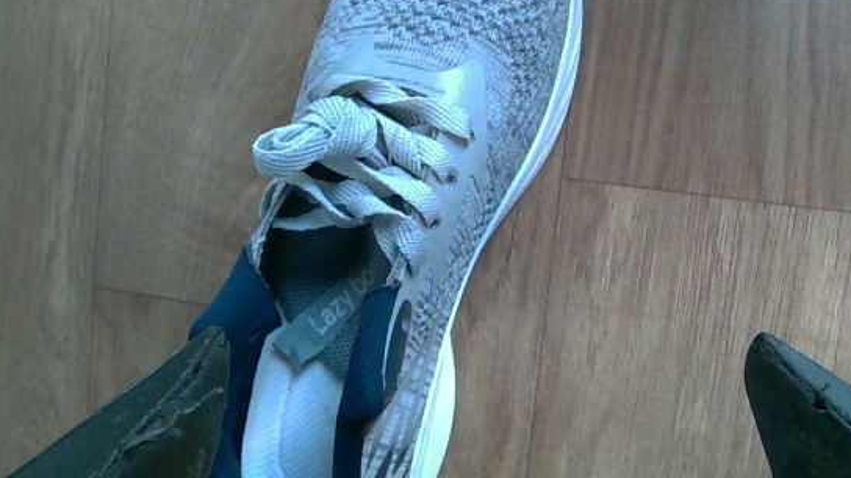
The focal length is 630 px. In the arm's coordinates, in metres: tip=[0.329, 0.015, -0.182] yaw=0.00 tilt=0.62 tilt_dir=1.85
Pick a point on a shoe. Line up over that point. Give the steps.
Shoe: at (434, 97)
Where the gripper would land: (527, 293)
Gap right in the picture: about -0.023 m
Gap up in the picture: about 0.060 m
Picture right, in the arm's axes = (cos(yaw), sin(yaw)) = (cos(0.00), sin(0.00)) = (1.000, 0.000)
Picture up, in the arm's axes = (-sin(yaw), cos(yaw)) = (0.000, 1.000)
Move = gap right * picture right + gap up * picture up = -0.023 * (1.000, 0.000) + 0.060 * (0.000, 1.000) = (-0.023, 0.060) m
New position = tip + move = (0.329, 0.015) + (-0.023, 0.060) = (0.306, 0.075) m
Distance to move = sqrt((-0.023)^2 + 0.060^2) = 0.064 m
Lined up before moving (within 0.02 m)? 0.064 >= 0.02, so no
